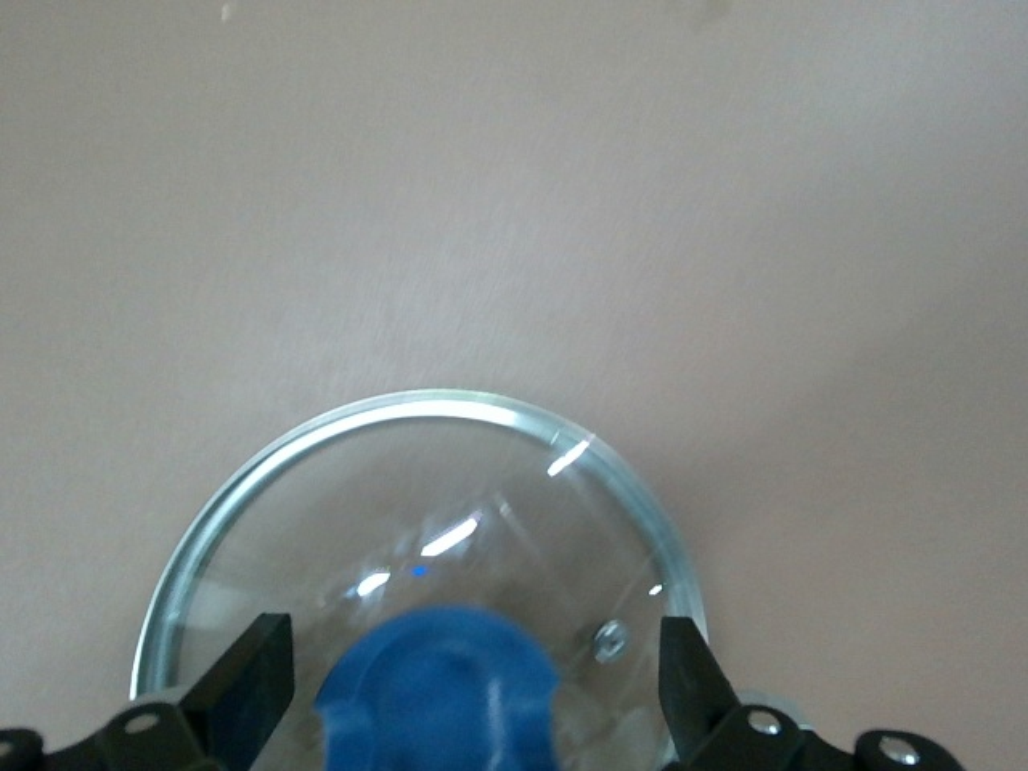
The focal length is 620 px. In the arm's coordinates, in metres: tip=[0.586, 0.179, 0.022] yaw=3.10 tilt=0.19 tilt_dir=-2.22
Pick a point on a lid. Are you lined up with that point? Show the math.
Lid: at (423, 526)
Going straight down, the gripper lands at: (479, 627)
Error right in the picture ≈ -0.016 m
Error up in the picture ≈ 0.023 m
Picture right, in the arm's axes = (cos(yaw), sin(yaw)) = (cos(3.10), sin(3.10)) = (-0.999, 0.042)
Picture up, in the arm's axes = (-sin(yaw), cos(yaw)) = (-0.042, -0.999)
Move = error right × picture right + error up × picture up = -0.016 × (-0.999, 0.042) + 0.023 × (-0.042, -0.999) = (0.015, -0.024) m
Target = tip + move = (0.586, 0.179) + (0.015, -0.024) = (0.601, 0.155) m
Length of the move = √(0.015² + (-0.024)²) = 0.028 m
Lined up (within 0.02 m)? 0.028 ≥ 0.02, so no
